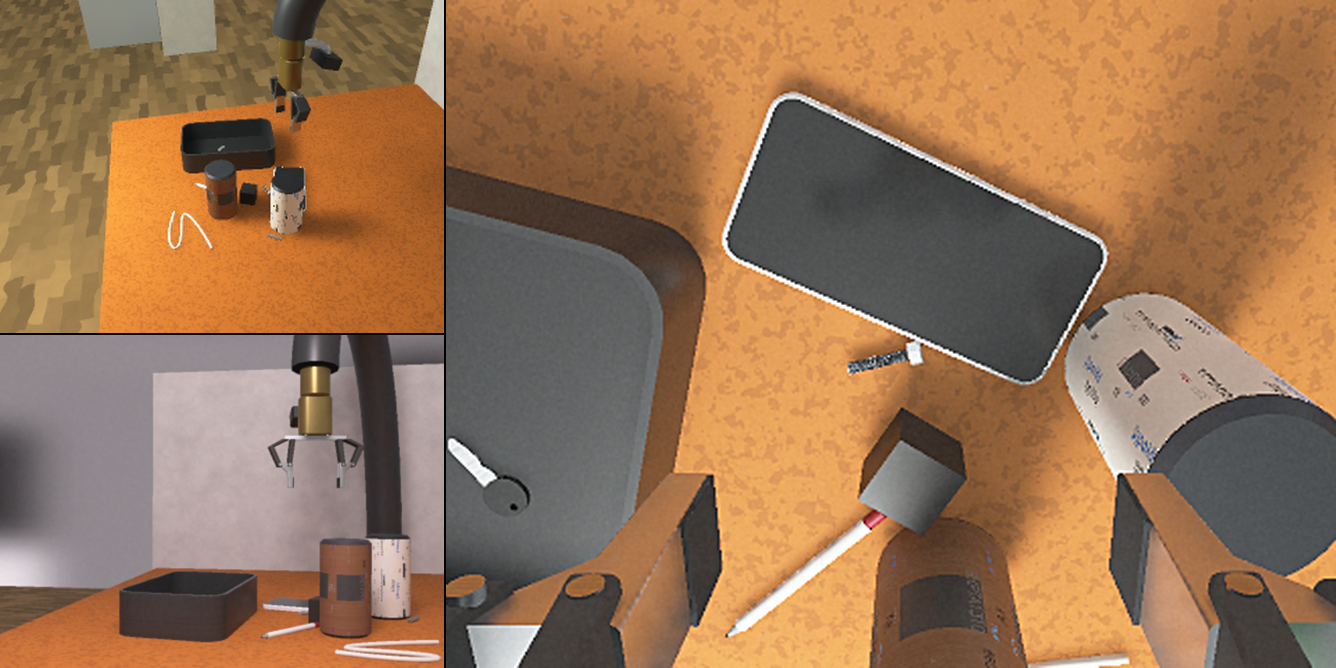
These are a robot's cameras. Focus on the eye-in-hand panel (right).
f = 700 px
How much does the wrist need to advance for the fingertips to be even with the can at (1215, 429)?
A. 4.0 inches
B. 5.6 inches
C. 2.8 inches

C

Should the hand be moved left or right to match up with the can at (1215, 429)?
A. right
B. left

A

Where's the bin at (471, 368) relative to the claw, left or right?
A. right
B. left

B

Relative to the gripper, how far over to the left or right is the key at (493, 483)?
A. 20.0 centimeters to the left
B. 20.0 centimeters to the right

A

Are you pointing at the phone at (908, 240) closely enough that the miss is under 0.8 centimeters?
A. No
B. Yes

A

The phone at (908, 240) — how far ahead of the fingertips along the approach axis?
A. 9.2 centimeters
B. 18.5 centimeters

B

